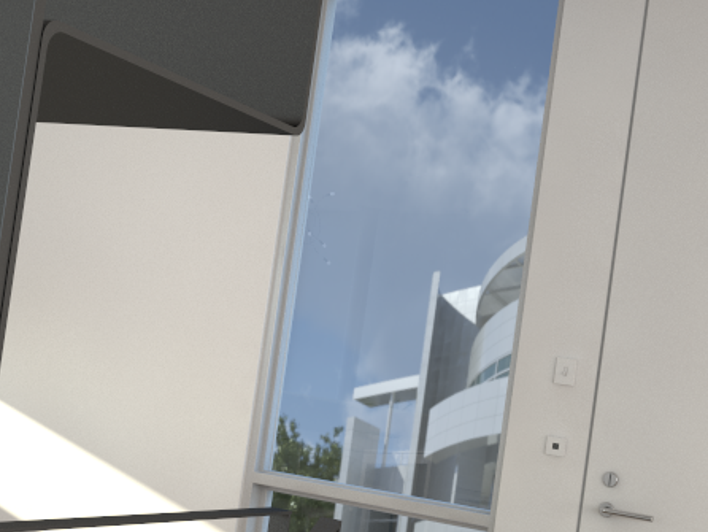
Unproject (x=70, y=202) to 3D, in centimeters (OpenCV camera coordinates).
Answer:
(-93, -21, 459)

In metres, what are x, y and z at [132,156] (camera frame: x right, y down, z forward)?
(-0.71, -0.35, 4.50)

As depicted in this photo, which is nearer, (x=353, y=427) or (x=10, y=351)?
(x=353, y=427)

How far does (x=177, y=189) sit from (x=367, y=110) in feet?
2.17

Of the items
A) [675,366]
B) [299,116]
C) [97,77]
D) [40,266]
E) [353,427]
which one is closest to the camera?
[97,77]

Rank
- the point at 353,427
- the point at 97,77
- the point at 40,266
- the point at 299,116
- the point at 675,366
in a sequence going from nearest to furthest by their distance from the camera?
1. the point at 97,77
2. the point at 299,116
3. the point at 675,366
4. the point at 353,427
5. the point at 40,266

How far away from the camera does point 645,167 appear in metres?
3.78

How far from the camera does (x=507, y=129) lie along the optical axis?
159 inches

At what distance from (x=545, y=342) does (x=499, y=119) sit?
667 mm

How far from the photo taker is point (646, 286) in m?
3.74

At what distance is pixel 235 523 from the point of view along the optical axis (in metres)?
4.18

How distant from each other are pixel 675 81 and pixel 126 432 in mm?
1956

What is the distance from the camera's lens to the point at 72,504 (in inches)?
175

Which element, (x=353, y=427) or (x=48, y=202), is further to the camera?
(x=48, y=202)

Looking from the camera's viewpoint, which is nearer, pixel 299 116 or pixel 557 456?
pixel 299 116

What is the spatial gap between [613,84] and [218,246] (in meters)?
1.29

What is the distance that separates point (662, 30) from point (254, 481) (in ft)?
5.69

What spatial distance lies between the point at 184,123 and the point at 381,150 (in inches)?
132

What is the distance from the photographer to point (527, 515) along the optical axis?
380 cm

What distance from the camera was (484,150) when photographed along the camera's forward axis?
160 inches

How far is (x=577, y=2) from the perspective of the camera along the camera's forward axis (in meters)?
3.92

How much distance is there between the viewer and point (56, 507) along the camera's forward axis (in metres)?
4.46

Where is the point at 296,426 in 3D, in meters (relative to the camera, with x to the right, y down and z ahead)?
(-0.17, 0.48, 4.21)
